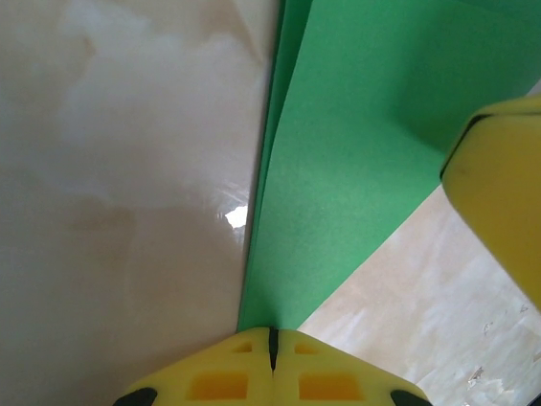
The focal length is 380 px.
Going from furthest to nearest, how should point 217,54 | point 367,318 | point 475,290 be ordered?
point 475,290 > point 367,318 > point 217,54

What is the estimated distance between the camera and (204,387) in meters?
0.072

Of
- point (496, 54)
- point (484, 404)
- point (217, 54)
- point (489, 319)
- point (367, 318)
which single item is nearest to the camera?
point (217, 54)

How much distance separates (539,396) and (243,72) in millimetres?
394

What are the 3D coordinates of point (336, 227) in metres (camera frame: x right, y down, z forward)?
(0.015, 0.006, 0.088)

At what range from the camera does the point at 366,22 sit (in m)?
0.069

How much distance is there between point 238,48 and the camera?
6.3 centimetres

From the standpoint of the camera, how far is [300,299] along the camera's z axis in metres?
0.093

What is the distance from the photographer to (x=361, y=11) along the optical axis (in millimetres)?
67

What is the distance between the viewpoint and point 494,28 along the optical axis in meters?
0.088

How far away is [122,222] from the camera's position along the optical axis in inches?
2.47

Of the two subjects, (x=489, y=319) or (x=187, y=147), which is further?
(x=489, y=319)

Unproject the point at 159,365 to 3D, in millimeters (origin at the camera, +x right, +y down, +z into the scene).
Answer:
(-23, 34, 78)

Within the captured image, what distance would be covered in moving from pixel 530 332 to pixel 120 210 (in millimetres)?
257

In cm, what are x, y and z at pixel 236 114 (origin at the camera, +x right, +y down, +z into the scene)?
(-0.6, -1.6, 6.7)

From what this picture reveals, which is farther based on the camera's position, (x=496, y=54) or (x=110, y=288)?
(x=496, y=54)

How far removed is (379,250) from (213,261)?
0.170 ft

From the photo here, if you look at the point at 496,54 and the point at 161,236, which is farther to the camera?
the point at 496,54

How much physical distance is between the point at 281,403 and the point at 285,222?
0.114 feet

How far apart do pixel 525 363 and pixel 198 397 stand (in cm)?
26.3

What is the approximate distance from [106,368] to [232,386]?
0.080ft

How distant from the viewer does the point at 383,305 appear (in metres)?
0.119

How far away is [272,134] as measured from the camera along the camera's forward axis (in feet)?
0.235
